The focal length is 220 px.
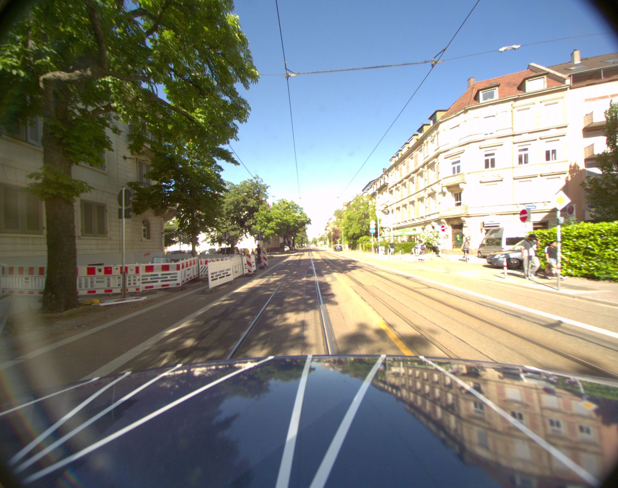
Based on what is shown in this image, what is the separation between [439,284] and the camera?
884cm

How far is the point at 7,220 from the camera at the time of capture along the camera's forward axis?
7320 millimetres

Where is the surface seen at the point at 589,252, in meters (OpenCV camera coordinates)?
(9.62, 0.20, 7.48)

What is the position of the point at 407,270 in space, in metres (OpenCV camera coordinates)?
(6.28, 1.51, 13.96)

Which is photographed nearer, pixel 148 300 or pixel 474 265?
pixel 148 300

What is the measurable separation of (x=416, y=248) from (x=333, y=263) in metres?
10.3

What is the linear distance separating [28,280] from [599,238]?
725 inches

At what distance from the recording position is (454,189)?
24281 millimetres

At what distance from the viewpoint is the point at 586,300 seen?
615cm

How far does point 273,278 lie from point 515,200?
25.4 metres

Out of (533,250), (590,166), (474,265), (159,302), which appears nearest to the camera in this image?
(159,302)

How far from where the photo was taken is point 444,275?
455 inches

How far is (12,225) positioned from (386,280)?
1430cm

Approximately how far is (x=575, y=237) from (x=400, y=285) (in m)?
6.39

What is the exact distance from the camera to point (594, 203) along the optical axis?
53.6ft

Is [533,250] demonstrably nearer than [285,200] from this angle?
Yes

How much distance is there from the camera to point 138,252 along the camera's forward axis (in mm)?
13173

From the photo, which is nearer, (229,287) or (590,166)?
(229,287)

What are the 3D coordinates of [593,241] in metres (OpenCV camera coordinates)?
(9.74, -0.17, 7.47)

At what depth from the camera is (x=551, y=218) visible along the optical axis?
67.9 ft

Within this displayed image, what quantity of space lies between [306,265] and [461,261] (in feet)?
48.3

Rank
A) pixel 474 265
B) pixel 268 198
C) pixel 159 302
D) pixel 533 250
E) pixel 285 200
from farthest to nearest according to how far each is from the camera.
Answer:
1. pixel 285 200
2. pixel 268 198
3. pixel 474 265
4. pixel 533 250
5. pixel 159 302

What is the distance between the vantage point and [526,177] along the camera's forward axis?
21263mm
